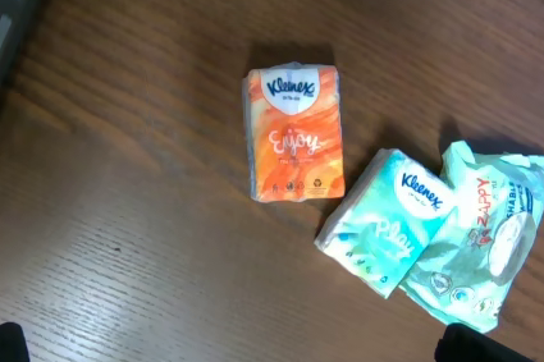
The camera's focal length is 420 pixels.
I'm trying to aim at the orange tissue pack seen at x=295, y=133 — tell me the sideways and up/down shift. Give it in inches. Digits only. Count left and down as positive. -> (-1.5, -0.2)
Gripper needs to go left or right to reach the teal tissue pack seen at x=383, y=220? -> right
The pale green wipes pack seen at x=481, y=233, left or right of the fingertips, and how much (inches)? Digits only. Use signs: + is left. -> -5.9
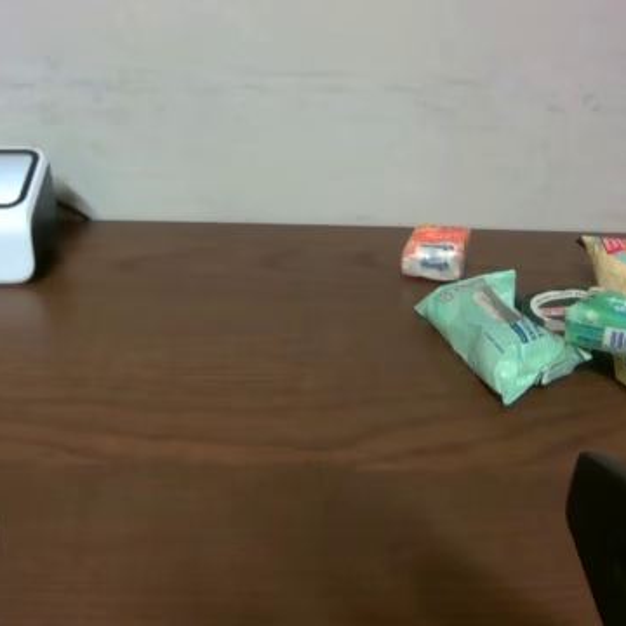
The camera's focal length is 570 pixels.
Gripper needs to go left or right to reach the orange packet seen at x=437, y=253? -> right
The teal pack, left or right of the fingertips, and how much (inches)? Digits only. Positive means left. -> -8.6
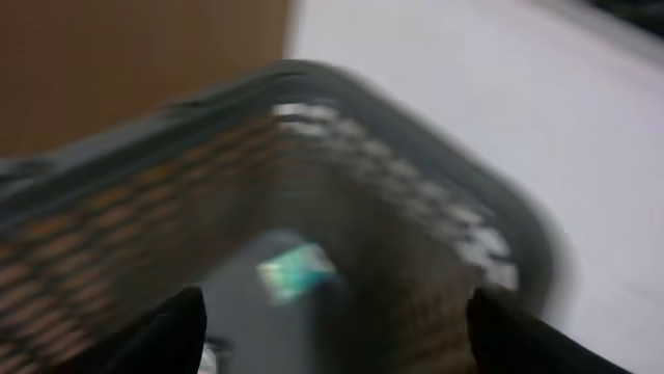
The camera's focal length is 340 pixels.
Gripper needs to go left or right to reach the teal packet? -> left
The grey basket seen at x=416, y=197, left or right of the fingertips, and how much (inches)? Digits only. Use signs: + is left. -> -3.3
